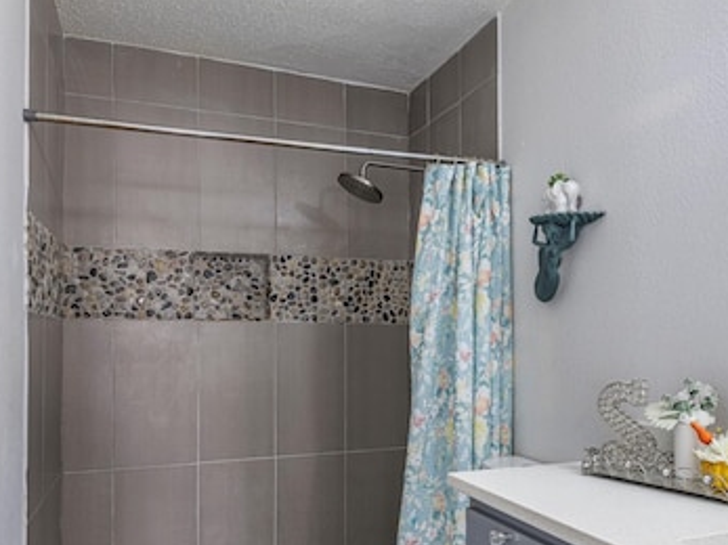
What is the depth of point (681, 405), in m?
1.531
